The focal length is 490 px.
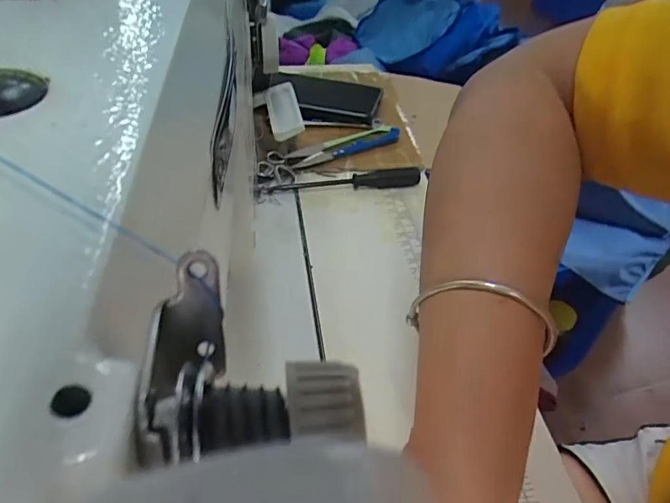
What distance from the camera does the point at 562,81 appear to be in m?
0.24

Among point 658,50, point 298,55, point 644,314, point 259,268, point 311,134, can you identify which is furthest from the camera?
point 644,314

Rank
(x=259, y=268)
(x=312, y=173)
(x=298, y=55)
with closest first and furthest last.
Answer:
(x=259, y=268), (x=312, y=173), (x=298, y=55)

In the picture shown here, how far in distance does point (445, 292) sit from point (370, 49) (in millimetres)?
844

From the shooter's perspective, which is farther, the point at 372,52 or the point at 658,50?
the point at 372,52

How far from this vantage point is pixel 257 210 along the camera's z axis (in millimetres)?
413

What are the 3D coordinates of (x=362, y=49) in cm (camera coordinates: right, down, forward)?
(5.1, -37.2, 91.0)

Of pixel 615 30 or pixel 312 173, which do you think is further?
pixel 312 173

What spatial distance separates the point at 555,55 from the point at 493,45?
754 mm

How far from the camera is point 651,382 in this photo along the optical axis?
1250 millimetres

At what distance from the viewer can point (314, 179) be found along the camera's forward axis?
0.45 m

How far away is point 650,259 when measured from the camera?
0.75 m

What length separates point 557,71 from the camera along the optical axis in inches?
9.39

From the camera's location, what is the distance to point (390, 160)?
0.47 metres

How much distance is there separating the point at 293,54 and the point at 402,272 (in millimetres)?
693

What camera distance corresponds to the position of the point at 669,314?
4.021 ft

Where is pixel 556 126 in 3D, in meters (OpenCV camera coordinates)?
(0.106, -0.059, 0.236)

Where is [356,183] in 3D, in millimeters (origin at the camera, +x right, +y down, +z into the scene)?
(19, -61, 440)

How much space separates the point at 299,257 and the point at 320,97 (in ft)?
0.68

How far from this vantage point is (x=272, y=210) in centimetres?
41.9

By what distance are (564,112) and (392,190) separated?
21.2 centimetres

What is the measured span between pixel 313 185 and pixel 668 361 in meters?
1.23

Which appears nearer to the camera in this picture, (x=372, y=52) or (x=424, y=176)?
(x=424, y=176)
